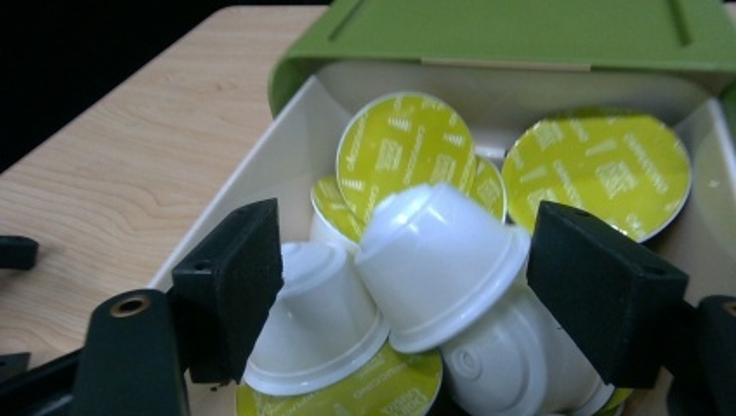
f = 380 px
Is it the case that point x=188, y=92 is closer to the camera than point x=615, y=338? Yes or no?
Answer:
No
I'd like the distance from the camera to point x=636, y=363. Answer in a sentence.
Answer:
The depth of point x=636, y=363 is 2.5 in.
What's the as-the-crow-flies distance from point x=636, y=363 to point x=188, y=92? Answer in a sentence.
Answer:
The distance from point x=636, y=363 to point x=188, y=92 is 17.4 in.
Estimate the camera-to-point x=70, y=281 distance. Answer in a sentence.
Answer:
The distance from the camera to point x=70, y=281 is 10.0 in.
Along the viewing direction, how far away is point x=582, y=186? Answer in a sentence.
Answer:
Point x=582, y=186 has a depth from the camera of 4.7 in.
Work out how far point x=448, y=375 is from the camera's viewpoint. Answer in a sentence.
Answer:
The depth of point x=448, y=375 is 4.2 in.
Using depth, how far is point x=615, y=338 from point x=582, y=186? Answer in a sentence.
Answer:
distance from point x=615, y=338 to point x=582, y=186 is roughly 2.6 in
